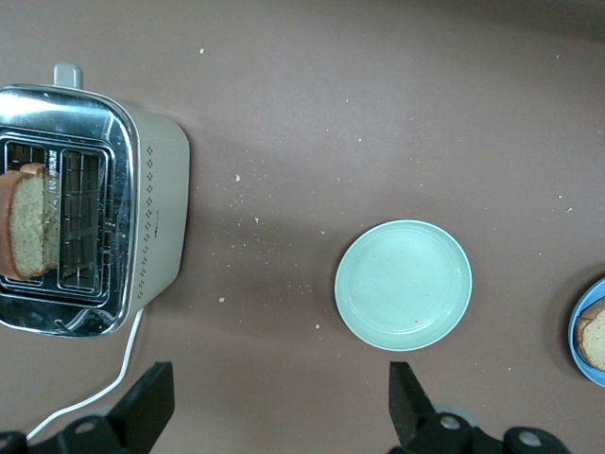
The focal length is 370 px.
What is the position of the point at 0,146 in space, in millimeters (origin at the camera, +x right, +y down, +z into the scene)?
(-286, -80, 341)

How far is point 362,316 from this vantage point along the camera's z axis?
554 mm

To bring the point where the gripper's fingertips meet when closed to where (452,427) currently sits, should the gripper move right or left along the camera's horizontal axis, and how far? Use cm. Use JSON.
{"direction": "right", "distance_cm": 5.1}

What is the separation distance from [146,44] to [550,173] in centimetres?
59.5

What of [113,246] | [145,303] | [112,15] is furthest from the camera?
[112,15]

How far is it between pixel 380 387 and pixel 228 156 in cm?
42.8

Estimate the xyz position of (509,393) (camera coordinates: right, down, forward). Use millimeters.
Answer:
(328, 261, 582)

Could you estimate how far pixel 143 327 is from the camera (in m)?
0.57

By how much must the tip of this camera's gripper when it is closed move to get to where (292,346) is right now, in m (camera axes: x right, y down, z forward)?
(-0.010, 0.118, 0.408)

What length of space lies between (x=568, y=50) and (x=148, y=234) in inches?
23.15

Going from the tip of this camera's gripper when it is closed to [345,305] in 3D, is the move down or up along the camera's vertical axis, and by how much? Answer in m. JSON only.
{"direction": "down", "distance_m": 0.048}

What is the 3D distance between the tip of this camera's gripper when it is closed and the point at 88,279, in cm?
29.5

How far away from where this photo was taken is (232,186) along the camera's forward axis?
529 millimetres

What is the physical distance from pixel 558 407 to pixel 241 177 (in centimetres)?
61.8

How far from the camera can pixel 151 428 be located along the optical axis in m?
0.13

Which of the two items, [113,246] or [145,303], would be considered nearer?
[113,246]

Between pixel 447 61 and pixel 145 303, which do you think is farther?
pixel 447 61

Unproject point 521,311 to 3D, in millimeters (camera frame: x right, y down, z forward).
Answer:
(331, 123, 557)

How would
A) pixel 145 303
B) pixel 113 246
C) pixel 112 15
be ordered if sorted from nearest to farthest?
1. pixel 113 246
2. pixel 145 303
3. pixel 112 15

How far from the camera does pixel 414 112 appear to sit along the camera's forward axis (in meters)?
0.51

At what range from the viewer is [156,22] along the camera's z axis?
1.611 ft

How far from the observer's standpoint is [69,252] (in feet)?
1.22

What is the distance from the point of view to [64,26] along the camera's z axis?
19.40 inches

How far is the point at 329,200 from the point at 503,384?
15.99 inches

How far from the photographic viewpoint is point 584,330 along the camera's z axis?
0.54m

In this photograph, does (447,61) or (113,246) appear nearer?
(113,246)

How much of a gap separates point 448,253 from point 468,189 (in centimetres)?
9.6
